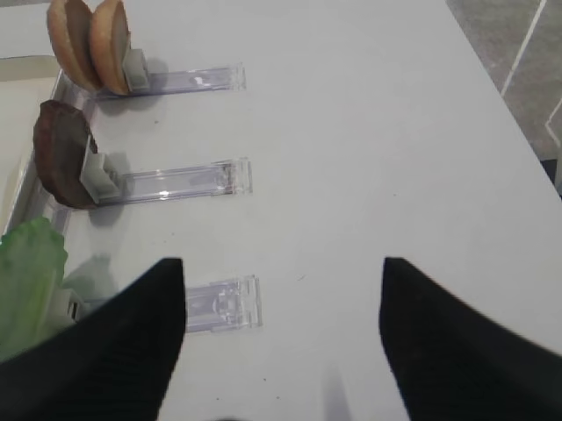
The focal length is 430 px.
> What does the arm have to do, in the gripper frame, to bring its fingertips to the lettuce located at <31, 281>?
Left by 16.1 cm, then down by 8.4 cm, then forward by 13.5 cm
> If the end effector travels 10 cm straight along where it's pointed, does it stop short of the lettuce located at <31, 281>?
Yep
